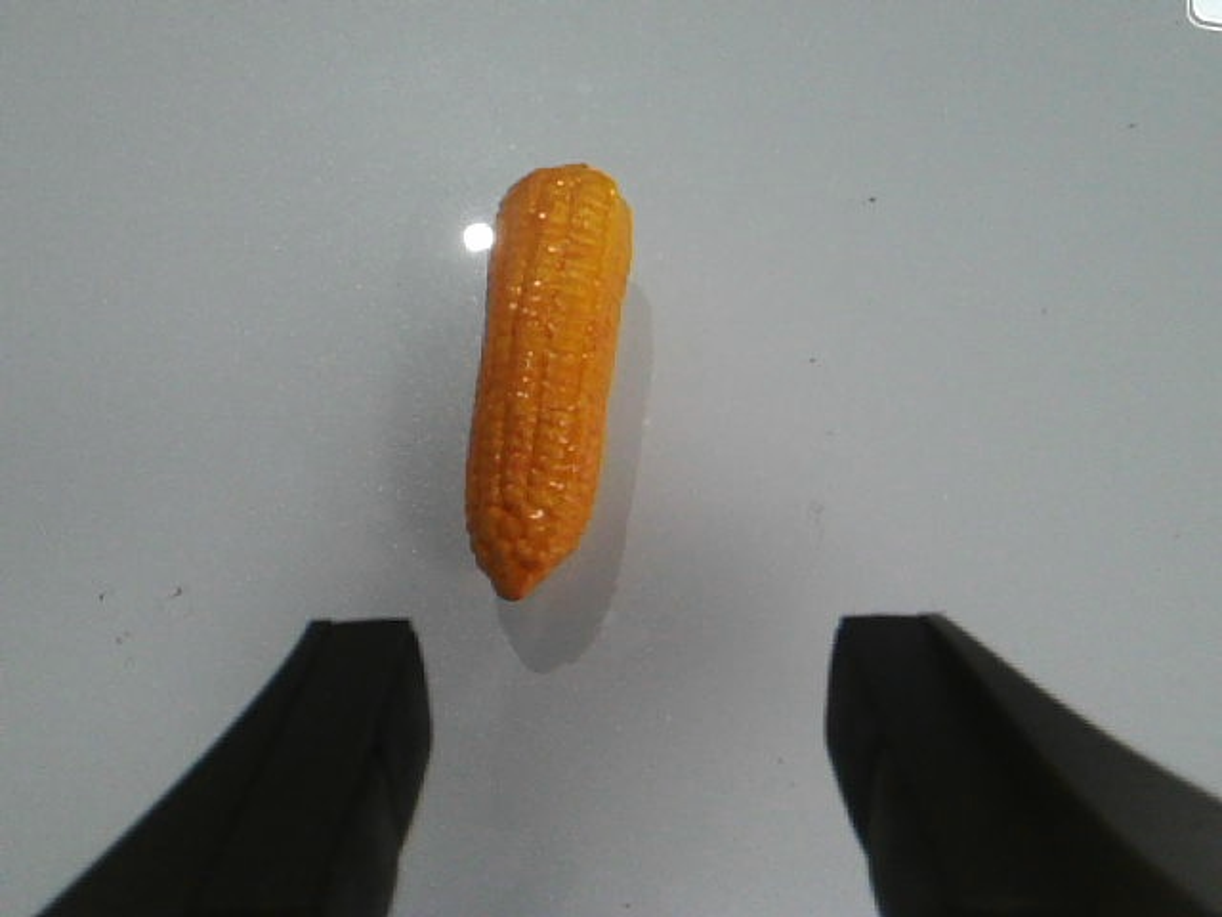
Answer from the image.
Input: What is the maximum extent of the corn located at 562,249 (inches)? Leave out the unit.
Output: 5.3
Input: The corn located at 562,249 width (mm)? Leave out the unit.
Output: 38
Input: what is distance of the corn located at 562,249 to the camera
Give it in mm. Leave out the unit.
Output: 280
